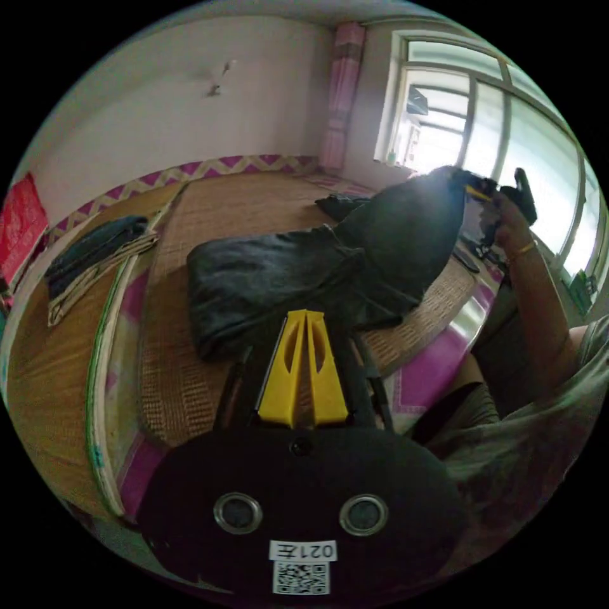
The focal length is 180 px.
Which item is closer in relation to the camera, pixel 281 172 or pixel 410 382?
pixel 410 382

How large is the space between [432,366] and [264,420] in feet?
1.013

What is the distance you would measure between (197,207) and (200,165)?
1.186 m

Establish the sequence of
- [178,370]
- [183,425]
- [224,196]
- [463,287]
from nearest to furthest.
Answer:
[183,425] → [178,370] → [463,287] → [224,196]

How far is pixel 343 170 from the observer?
1465 millimetres

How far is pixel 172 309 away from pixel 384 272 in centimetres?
40.0

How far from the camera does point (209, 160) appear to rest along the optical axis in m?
1.181

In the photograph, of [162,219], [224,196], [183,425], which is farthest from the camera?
[224,196]

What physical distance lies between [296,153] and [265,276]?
1.995 m

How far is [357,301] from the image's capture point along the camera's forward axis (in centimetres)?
29.7

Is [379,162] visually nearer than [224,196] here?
No

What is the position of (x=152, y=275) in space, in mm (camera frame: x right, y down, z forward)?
(-343, -75, 303)

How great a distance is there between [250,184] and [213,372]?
1196 mm

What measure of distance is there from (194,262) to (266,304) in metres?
0.190

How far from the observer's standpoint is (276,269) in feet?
1.071

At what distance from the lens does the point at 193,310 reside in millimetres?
247

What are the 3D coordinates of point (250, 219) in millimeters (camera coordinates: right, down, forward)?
(-188, -296, 530)

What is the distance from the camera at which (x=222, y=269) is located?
30.7 cm

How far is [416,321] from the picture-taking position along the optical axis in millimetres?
309

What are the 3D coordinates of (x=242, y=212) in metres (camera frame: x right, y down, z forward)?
(-0.236, -0.348, 0.568)

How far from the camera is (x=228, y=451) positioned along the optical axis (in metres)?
0.043

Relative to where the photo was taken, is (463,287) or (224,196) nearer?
(463,287)

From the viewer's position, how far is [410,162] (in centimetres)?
106.6
